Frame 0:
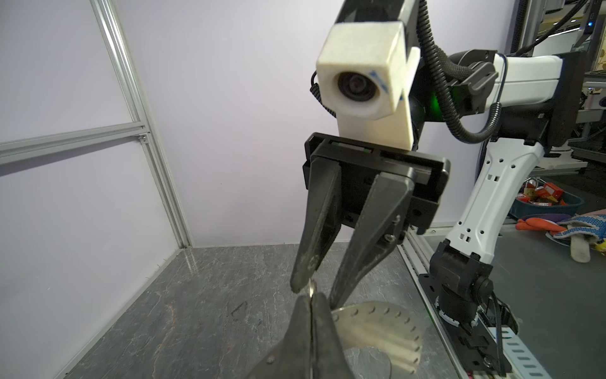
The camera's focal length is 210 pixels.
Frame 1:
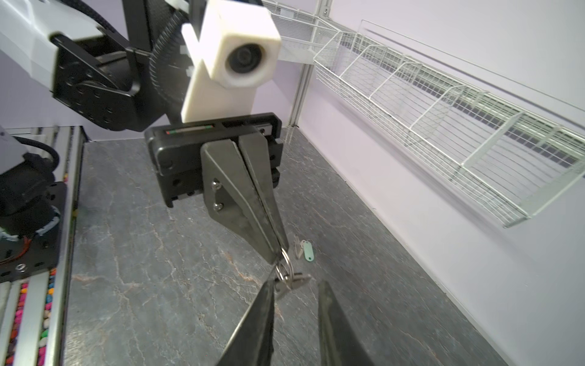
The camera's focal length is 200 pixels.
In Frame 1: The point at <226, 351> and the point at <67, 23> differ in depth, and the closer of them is the point at <226, 351>.
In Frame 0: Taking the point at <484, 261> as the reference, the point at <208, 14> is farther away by 208 millimeters.
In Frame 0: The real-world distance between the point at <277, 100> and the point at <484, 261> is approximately 569 millimeters.
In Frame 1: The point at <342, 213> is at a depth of 628 millimeters.
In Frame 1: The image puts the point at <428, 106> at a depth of 511 millimeters.
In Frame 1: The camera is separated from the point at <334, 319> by 72 millimeters.
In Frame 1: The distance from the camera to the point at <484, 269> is 474 millimeters.
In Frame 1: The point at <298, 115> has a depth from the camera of 938 millimeters.
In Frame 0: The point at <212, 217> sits 762 millimeters from the camera.
